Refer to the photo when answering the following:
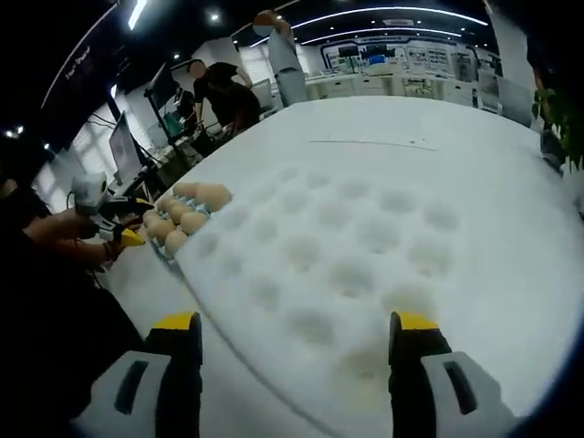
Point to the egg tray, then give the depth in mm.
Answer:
[203, 243], 223 mm

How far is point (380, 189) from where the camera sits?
20.3 cm

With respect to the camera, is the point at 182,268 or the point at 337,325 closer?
the point at 337,325

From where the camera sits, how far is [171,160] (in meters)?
1.655

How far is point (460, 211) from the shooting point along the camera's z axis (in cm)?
14.8

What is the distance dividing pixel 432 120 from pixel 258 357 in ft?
2.048

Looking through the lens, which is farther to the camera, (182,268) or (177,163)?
(177,163)

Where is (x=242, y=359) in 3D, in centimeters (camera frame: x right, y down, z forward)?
(-4.8, 12.1, 13.8)

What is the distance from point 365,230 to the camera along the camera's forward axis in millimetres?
169

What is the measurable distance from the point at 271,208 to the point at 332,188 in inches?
3.10

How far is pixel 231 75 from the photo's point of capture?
136.5 cm

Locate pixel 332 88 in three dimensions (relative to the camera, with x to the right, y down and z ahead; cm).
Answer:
(51.8, -192.9, 215.8)

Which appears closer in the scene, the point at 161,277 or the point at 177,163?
the point at 161,277

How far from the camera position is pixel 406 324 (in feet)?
0.254

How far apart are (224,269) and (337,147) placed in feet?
1.070

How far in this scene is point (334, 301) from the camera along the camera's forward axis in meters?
0.131

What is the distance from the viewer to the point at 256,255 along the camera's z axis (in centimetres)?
18.7

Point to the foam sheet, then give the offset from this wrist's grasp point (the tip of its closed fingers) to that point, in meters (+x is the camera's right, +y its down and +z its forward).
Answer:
(347,255), offset (0.032, -0.030, 0.028)

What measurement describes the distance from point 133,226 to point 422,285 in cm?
64.9
